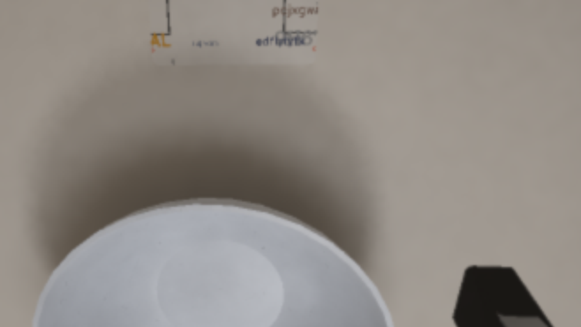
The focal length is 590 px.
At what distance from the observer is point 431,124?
0.332 meters

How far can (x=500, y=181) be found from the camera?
0.347 meters

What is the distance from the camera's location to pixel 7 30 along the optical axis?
0.983 feet

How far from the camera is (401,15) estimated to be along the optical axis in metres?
0.308

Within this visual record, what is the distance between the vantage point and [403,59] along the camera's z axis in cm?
31.7

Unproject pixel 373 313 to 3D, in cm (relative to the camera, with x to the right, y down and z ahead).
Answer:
(4.3, 8.0, 31.6)

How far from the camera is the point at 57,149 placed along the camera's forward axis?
32.7cm

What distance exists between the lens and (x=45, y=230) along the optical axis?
1.139 ft

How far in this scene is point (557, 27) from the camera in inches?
12.39

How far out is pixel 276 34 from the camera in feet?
1.008
